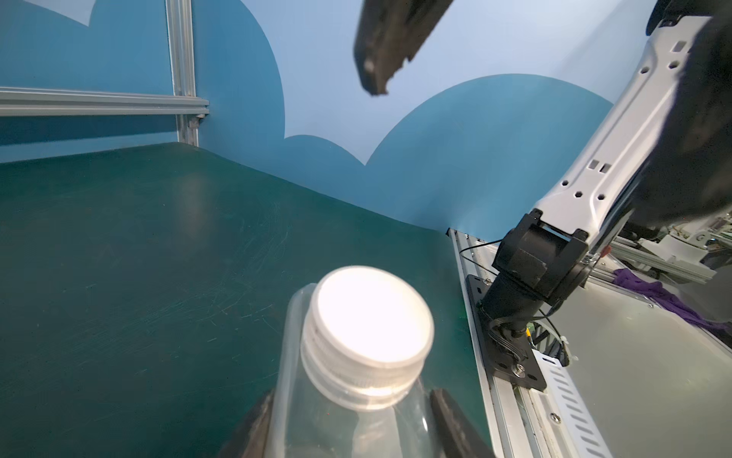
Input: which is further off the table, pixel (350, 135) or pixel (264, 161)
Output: Pixel (350, 135)
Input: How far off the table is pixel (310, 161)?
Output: About 38 mm
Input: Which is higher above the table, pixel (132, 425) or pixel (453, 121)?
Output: Pixel (453, 121)
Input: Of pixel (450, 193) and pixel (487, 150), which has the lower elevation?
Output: Pixel (450, 193)
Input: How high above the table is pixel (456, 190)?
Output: About 86 mm
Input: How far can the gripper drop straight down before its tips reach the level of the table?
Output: About 122 mm
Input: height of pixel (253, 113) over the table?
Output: About 95 mm
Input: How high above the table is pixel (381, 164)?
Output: About 84 mm
